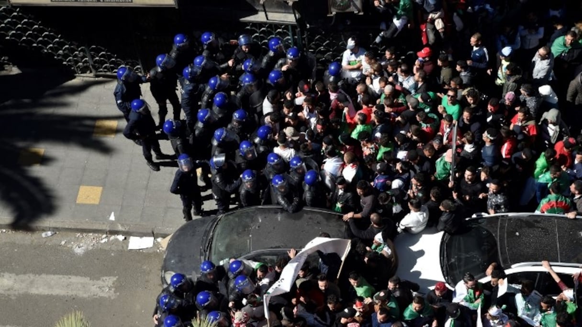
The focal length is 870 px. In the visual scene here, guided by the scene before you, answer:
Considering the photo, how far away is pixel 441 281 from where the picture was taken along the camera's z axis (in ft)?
36.8

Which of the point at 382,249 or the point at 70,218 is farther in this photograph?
the point at 70,218

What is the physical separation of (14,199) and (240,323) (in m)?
5.56

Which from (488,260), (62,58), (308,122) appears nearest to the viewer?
(488,260)

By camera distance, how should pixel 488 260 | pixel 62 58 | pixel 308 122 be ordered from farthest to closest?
pixel 62 58 > pixel 308 122 > pixel 488 260

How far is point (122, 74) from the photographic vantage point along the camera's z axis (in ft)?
45.0

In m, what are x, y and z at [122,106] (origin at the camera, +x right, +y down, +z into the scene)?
(-2.72, -0.93, 14.02)

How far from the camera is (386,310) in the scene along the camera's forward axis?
34.2 ft

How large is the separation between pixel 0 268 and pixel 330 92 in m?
5.91

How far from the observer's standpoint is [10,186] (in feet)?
48.0

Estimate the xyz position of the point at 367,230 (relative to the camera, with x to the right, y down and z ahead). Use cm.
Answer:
(102, 90, 1161)

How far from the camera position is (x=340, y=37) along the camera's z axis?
50.2 feet

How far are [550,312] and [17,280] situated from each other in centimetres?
801

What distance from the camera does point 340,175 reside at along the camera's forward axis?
12.5 meters

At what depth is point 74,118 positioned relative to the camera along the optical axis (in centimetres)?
1559

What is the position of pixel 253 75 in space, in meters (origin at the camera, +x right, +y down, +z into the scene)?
(-0.59, -1.39, 13.68)

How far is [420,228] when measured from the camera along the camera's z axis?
38.4ft

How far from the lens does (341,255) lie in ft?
36.8

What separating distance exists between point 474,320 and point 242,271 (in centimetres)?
298

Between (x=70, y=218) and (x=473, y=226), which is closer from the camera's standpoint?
(x=473, y=226)

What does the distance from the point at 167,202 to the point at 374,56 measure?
13.6 ft

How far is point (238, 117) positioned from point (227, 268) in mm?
2610

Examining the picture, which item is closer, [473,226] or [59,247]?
[473,226]
